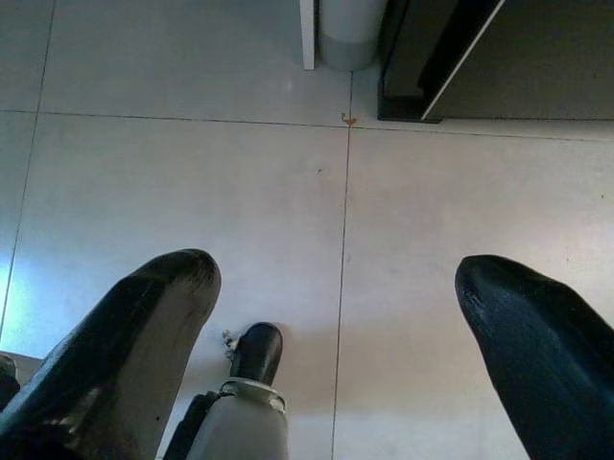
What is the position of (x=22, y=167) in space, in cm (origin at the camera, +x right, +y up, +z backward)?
(-52.7, 10.9, -70.7)

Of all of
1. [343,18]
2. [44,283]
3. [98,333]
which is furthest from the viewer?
[44,283]

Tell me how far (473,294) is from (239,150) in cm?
63.7

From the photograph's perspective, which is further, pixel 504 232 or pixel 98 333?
pixel 504 232

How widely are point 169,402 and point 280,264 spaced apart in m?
0.583

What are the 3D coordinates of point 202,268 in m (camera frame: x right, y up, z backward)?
(-0.026, -0.010, -0.095)

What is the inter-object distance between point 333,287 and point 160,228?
31.7 centimetres

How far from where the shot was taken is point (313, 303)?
65.3 cm

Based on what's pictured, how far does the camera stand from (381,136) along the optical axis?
0.687 m

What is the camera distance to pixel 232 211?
2.217 ft

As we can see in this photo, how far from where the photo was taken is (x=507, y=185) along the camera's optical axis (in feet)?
2.209

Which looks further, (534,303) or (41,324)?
(41,324)

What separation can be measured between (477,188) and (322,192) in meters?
0.268

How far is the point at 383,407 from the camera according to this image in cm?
63.3

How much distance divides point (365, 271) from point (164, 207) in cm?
36.7

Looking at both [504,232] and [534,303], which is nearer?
[534,303]

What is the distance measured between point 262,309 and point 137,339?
60.5 centimetres

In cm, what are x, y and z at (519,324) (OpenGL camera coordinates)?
(4.1, -1.9, -7.6)

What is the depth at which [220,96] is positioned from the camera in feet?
2.321

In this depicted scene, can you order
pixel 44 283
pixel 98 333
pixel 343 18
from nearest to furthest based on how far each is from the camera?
pixel 98 333
pixel 343 18
pixel 44 283

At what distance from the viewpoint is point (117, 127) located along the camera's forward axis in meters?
0.708

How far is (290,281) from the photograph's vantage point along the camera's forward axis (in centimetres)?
65.8

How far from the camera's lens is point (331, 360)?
642 millimetres
